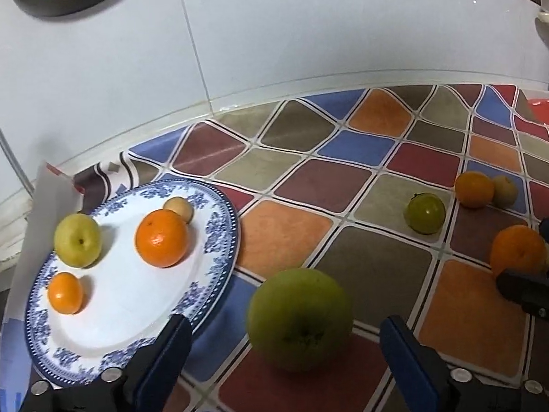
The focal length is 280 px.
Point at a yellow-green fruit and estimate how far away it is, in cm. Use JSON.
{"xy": [77, 240], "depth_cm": 19.0}
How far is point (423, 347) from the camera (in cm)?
8.2
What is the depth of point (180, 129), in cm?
29.0
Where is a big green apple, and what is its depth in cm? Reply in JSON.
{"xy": [299, 319], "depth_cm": 11.0}
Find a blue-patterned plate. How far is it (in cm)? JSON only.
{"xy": [215, 284], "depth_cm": 16.5}
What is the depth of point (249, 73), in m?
0.287
